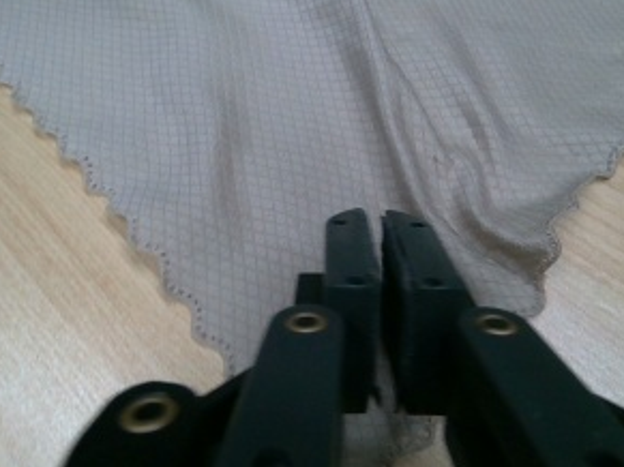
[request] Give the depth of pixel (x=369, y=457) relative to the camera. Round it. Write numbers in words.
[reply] Eight centimetres
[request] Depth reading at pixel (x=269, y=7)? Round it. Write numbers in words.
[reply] Sixteen centimetres
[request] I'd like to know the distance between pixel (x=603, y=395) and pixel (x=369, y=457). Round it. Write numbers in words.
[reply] Six centimetres
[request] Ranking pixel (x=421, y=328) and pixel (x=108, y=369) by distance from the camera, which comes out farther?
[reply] Pixel (x=108, y=369)
